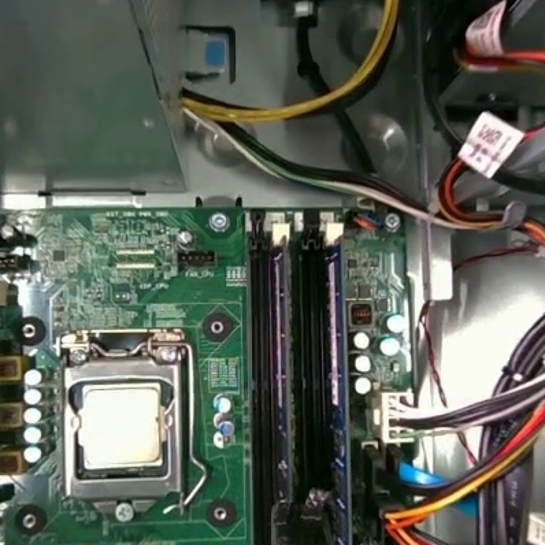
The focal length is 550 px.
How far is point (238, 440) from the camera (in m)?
0.222
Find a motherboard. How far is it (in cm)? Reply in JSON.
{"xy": [84, 397], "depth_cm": 21.3}
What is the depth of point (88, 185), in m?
0.222
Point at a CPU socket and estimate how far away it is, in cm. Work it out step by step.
Position in the image: (129, 400)
Edge pixels: (125, 330), (130, 500)
Apparent span = √((130 - 125)² + (500 - 330)²) = 170 px
Real span ≈ 6.7 cm
Depth = focal length · real span / apparent span = 550 · 6.7 / 170 = 21.7 cm
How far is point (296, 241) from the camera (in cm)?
22.4
